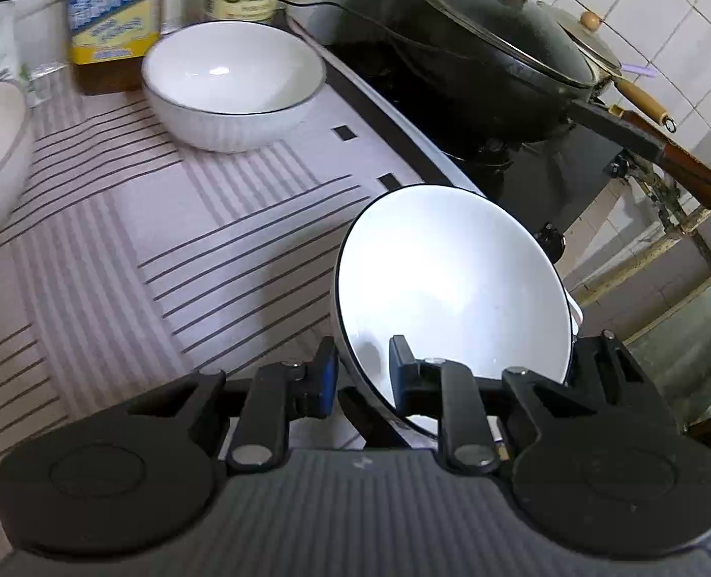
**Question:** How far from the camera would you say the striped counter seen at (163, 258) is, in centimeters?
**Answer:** 18 cm

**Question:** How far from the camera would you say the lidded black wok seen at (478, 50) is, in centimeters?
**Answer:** 26 cm

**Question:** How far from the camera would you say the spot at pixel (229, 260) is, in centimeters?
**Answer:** 19 cm

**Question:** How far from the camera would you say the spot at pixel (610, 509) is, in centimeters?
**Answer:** 4 cm

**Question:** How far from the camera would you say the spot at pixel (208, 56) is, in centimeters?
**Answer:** 21 cm

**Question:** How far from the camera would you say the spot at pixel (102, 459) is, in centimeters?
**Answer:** 5 cm

